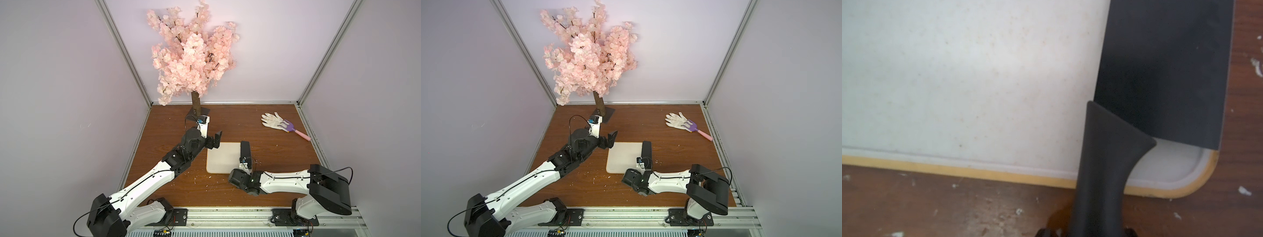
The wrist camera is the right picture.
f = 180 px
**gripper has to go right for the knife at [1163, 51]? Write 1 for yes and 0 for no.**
1

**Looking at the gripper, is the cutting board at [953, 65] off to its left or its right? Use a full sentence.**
Relative to my fingers, the cutting board at [953, 65] is on my left.

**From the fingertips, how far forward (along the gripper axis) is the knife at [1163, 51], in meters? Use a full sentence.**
Only counting the approach direction, the knife at [1163, 51] is forward of the fingertip plane by 0.044 meters.

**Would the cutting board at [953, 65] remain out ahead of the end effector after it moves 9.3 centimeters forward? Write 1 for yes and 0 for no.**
0

